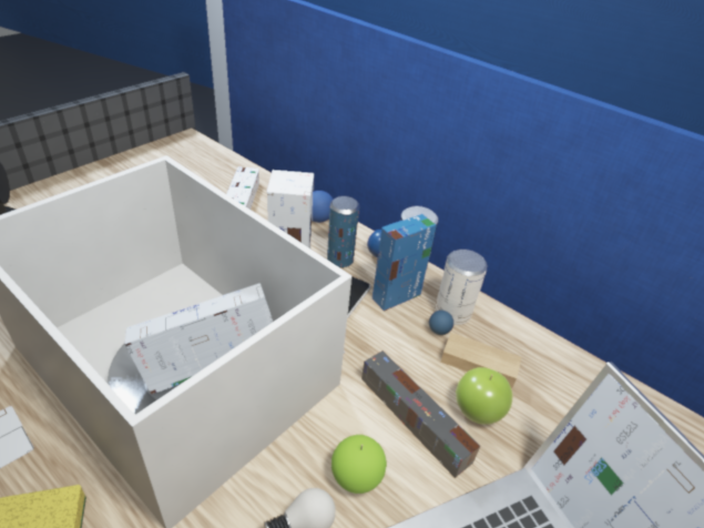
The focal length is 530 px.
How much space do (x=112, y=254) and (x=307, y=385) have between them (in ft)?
1.30

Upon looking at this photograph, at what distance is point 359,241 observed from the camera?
1083 mm

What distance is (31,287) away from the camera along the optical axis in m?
0.78

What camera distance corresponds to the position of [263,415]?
665 millimetres

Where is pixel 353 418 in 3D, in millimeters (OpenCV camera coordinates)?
(2, 223, 761)

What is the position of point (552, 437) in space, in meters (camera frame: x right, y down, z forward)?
(0.255, 0.221, 0.668)

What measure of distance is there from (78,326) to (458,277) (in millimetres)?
614

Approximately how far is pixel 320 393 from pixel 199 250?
1.099ft

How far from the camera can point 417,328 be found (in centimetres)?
90.6

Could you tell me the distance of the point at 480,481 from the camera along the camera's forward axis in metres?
0.70

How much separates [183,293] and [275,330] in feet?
1.30

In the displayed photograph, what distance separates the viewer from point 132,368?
78.2 cm

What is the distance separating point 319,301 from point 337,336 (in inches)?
4.01

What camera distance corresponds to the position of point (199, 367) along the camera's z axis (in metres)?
0.75

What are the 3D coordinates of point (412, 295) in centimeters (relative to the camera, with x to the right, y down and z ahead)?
(11.1, 5.7, 95.6)

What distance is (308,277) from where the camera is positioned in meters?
0.72

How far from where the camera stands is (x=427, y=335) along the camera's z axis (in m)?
0.90

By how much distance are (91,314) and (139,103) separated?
1.974 feet
